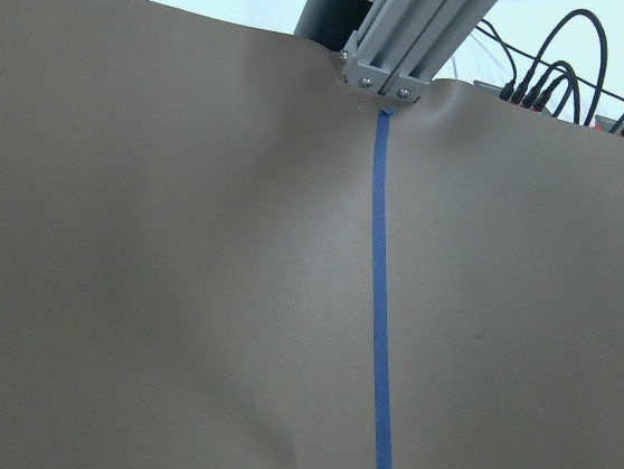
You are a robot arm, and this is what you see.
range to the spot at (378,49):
14.8 inches.
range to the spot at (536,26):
24.4 inches.
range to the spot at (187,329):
11.7 inches.
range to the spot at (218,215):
13.0 inches.
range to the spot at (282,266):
13.0 inches.
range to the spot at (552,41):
24.0 inches.
